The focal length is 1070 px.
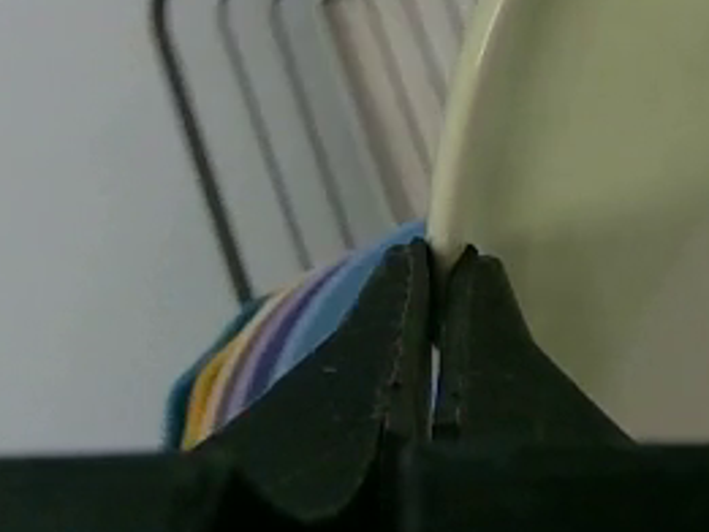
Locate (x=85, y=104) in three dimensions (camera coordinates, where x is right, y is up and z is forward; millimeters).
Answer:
(-159, 98, 657)

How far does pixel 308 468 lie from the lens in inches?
3.03

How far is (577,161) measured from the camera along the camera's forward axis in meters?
0.144

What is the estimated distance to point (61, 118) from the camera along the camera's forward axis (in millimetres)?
649

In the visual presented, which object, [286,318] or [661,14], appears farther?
[286,318]

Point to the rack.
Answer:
(300, 1)

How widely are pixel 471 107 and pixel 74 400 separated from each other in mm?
528

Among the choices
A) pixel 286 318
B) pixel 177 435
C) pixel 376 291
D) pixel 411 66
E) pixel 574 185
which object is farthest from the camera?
pixel 411 66

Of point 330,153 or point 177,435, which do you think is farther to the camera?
point 330,153

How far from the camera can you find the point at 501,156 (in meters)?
0.140

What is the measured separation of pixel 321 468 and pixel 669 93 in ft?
0.297

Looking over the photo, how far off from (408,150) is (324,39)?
8.5 centimetres

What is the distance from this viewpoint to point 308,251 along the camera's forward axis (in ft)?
2.260

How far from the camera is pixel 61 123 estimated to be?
0.649 metres

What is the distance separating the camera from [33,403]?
2.021 feet

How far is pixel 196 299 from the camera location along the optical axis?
26.21 inches

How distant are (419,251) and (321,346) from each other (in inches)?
1.31

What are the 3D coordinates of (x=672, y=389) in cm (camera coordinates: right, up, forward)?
(5.1, -2.0, 16.7)
